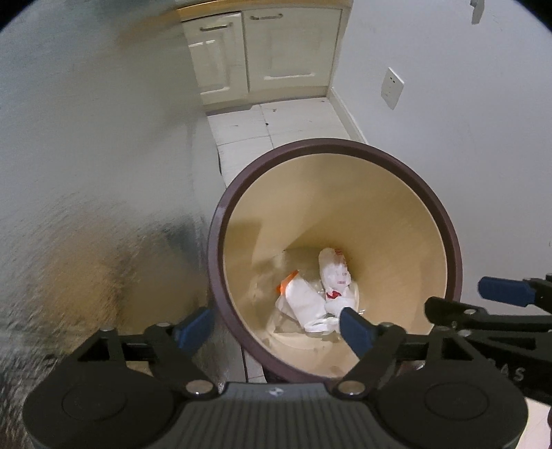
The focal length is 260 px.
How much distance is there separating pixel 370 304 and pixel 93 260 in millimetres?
373

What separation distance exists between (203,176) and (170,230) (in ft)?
0.939

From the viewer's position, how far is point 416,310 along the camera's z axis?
0.848 ft

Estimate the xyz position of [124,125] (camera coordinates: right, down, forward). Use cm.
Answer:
(-14.7, -12.2, 19.6)

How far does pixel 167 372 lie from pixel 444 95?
2.162ft

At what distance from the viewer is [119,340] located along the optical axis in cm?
8.1

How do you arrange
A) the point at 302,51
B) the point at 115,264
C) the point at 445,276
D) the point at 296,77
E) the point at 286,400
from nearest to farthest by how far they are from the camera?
1. the point at 286,400
2. the point at 115,264
3. the point at 445,276
4. the point at 302,51
5. the point at 296,77

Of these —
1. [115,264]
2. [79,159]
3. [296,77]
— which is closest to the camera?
[79,159]

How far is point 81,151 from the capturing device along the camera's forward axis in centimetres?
12.9

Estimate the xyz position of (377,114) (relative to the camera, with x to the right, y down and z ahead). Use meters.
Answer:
(0.329, -0.446, 0.705)

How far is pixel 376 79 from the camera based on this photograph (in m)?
0.627

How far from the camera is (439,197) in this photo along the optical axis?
0.544 m

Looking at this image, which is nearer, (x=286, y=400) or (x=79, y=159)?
(x=286, y=400)

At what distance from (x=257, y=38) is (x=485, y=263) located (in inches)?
37.50

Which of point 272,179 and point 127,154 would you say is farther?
point 272,179

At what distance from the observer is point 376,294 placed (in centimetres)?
37.4

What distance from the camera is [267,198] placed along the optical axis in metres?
0.285

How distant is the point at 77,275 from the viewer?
0.116 m

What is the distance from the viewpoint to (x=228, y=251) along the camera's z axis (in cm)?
24.2

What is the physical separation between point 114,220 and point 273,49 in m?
0.902

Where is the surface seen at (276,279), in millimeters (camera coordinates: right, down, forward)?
(1, 48, 450)

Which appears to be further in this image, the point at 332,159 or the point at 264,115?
the point at 264,115

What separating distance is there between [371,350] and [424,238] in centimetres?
23.7
